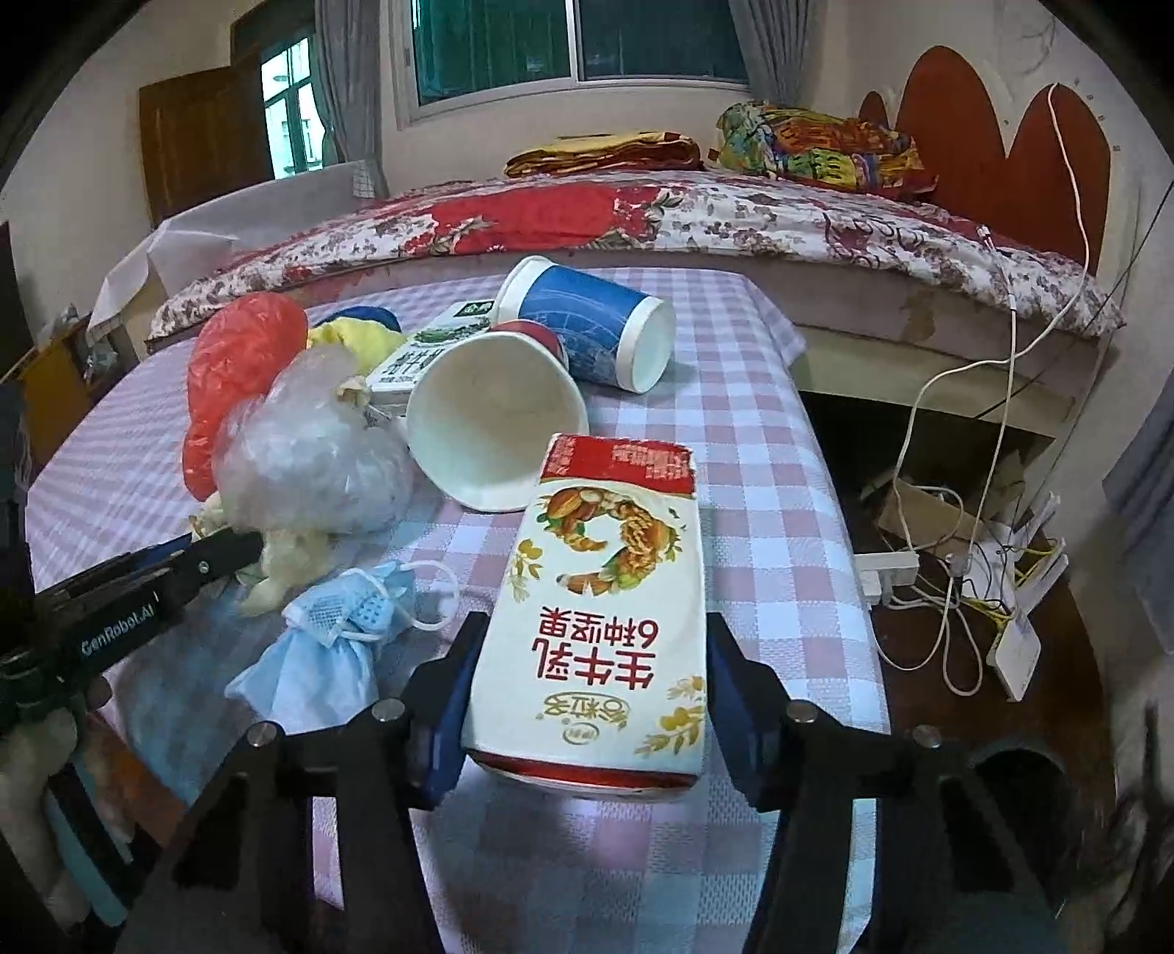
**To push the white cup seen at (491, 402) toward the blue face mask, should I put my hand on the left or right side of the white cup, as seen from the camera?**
right

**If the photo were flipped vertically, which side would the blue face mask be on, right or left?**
left

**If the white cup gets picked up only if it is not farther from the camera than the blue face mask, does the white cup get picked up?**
no

